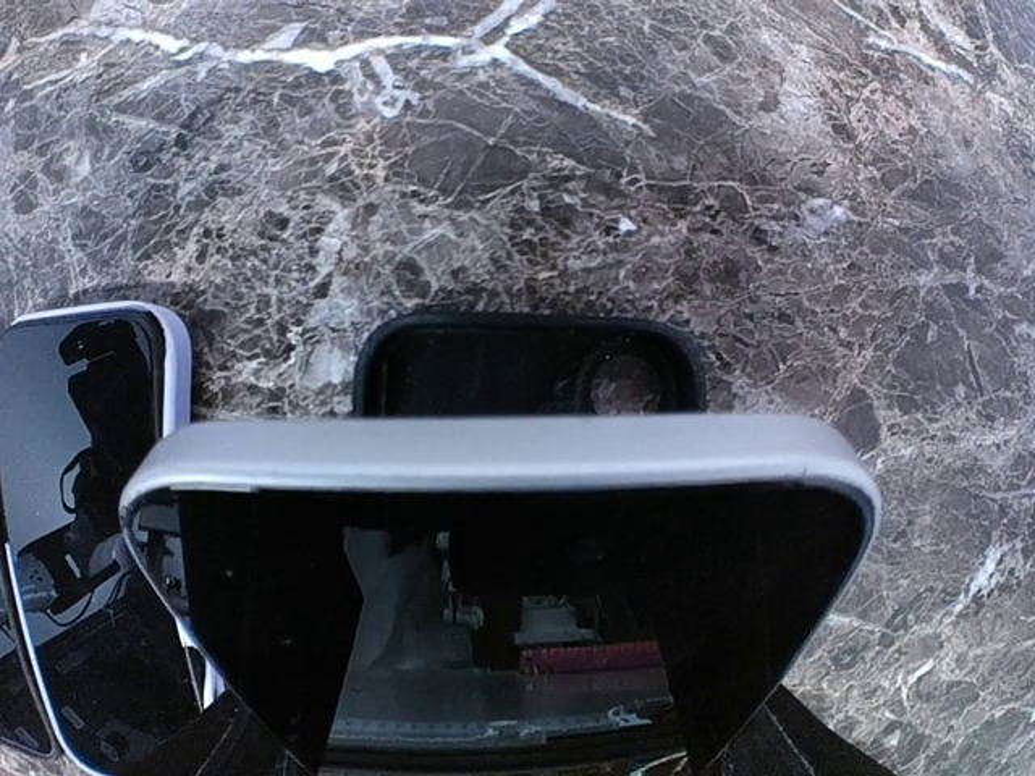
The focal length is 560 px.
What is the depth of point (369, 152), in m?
0.126
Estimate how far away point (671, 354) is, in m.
0.124
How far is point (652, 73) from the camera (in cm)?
12.5
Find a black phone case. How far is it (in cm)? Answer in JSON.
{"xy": [526, 364], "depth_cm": 12.4}
